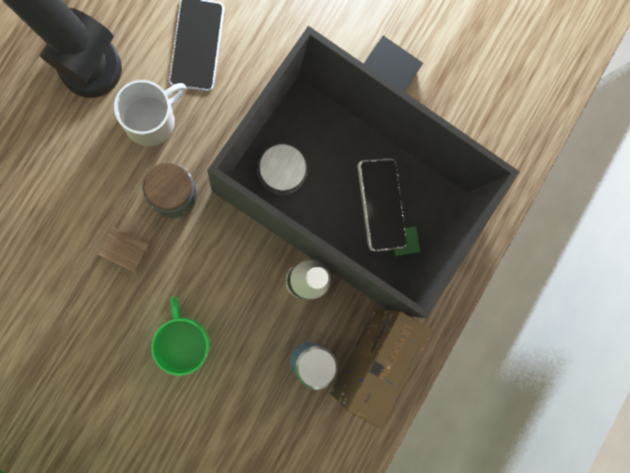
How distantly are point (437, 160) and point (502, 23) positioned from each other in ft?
0.998

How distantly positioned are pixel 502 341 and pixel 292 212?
496 mm

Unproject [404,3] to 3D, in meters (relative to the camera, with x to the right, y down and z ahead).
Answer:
(0.160, -0.416, 1.368)

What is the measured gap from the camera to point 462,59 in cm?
137.2

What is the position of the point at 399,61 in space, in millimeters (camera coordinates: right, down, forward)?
(145, -298, 1307)

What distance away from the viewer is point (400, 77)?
1.305m

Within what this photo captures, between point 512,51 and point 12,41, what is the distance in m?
0.871

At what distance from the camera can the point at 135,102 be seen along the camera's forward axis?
1.300 m

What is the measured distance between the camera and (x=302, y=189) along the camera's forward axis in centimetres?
132.0

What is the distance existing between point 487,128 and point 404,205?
0.686 ft

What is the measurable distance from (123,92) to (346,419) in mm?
653

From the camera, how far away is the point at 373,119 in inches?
51.03

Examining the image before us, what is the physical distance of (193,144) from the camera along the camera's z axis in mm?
1309

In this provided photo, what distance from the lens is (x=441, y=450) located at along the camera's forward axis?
57.48 inches

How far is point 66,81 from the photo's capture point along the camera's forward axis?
1.260 meters

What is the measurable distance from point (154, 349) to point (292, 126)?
1.455 ft

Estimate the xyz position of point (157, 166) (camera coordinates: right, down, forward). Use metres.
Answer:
(-0.244, -0.108, 1.188)

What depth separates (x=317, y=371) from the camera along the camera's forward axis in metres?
1.180
